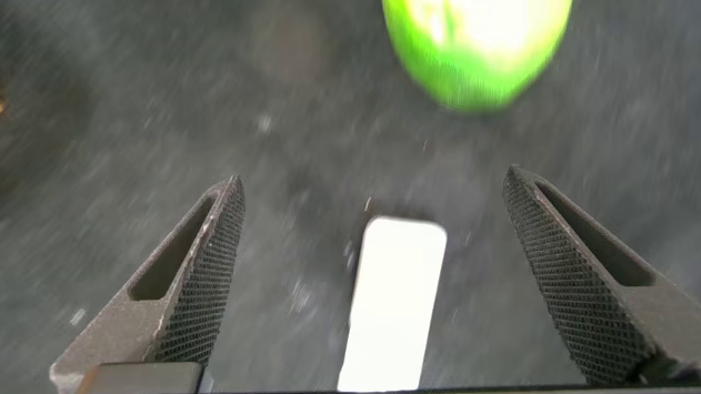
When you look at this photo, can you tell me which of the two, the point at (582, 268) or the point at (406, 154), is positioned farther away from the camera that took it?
point at (406, 154)
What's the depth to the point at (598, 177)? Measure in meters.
0.187
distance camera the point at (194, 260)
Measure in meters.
0.087
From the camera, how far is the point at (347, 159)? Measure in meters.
0.165
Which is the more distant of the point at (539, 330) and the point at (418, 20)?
point at (539, 330)
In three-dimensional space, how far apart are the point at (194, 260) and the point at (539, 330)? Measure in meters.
0.186
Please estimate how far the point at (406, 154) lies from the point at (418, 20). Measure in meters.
0.062
